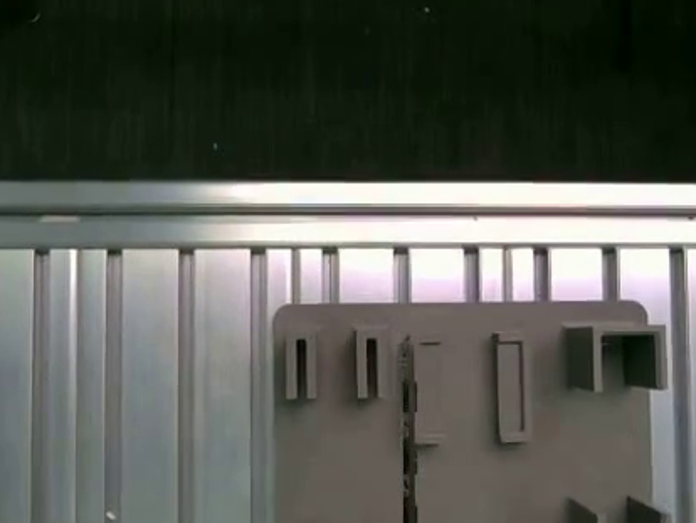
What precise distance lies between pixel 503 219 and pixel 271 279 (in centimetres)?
13.4

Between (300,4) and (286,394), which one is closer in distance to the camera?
(286,394)

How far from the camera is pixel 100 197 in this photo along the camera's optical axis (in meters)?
0.371

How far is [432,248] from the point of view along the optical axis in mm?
374

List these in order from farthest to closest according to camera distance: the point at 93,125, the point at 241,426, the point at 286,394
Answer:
the point at 93,125
the point at 241,426
the point at 286,394

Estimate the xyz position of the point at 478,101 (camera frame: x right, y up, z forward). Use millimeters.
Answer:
(237, 288, 1223)

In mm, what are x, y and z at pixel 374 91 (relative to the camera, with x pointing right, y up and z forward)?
(48, 303, 1220)

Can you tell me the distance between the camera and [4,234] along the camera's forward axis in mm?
369

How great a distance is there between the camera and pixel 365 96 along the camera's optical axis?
47.98 inches

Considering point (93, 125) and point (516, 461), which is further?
point (93, 125)

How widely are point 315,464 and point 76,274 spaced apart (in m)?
0.166

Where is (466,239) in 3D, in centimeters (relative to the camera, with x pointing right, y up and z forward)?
(6.6, 1.2, 37.3)

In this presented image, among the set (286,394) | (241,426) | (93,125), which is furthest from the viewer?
(93,125)

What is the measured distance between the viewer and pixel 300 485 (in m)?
0.351

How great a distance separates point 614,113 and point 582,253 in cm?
96.7

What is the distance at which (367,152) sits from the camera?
120.4cm

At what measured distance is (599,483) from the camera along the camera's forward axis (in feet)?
1.155

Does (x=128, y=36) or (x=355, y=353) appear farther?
(x=128, y=36)

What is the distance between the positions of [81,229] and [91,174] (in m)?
0.887

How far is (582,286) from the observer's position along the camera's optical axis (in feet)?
1.217

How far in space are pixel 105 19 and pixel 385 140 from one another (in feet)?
1.786

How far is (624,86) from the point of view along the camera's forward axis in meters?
1.237

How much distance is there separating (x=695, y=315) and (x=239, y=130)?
0.956 m
